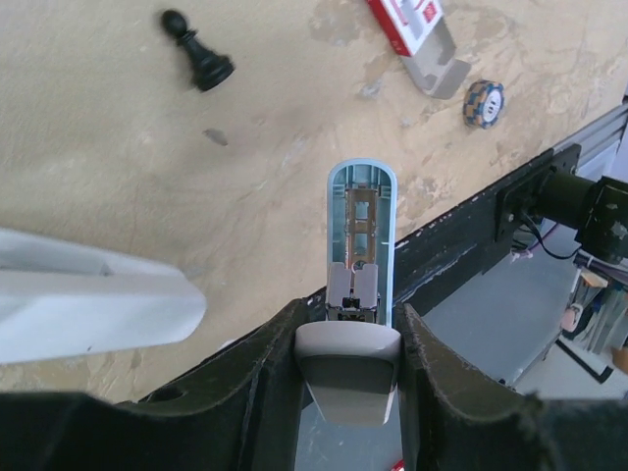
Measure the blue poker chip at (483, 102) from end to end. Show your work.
Physical size ≈ 3.8 cm
Edge pixels: (479, 126), (488, 80)
Size in pixels = √((488 - 479)² + (126 - 80)²) = 47 px
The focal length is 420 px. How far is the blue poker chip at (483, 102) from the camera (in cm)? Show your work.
Depth = focal length × physical size / size in pixels = 420 × 3.8 / 47 = 34.0 cm
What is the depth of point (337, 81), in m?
0.257
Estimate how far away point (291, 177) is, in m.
0.263
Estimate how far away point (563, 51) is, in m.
0.454
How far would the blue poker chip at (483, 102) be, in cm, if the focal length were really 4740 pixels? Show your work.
Depth = focal length × physical size / size in pixels = 4740 × 3.8 / 47 = 383.2 cm
